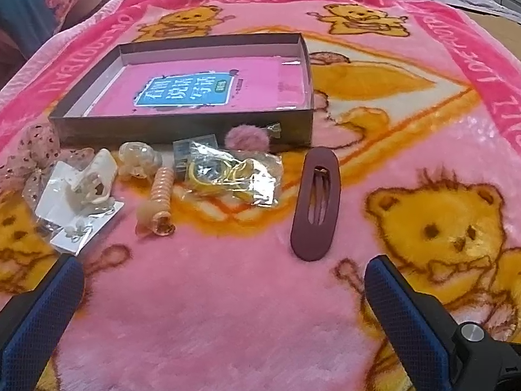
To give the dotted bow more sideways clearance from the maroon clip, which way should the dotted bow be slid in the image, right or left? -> left
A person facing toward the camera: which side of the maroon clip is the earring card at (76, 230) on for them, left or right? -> right
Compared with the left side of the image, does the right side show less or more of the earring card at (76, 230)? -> less
